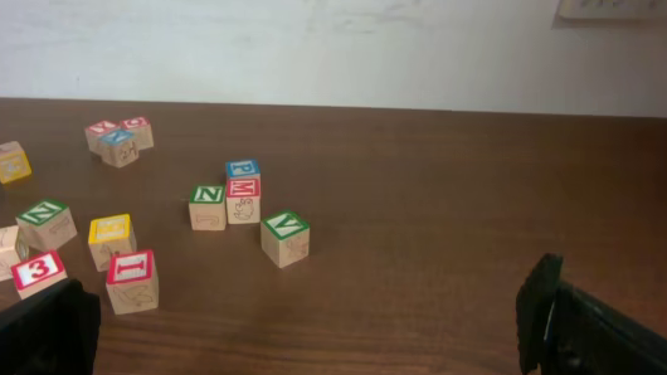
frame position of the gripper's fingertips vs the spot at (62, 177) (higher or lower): lower
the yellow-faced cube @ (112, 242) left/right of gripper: left
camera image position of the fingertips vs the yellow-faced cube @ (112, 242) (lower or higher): lower
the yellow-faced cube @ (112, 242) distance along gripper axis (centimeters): 18.8
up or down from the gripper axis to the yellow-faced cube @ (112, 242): down
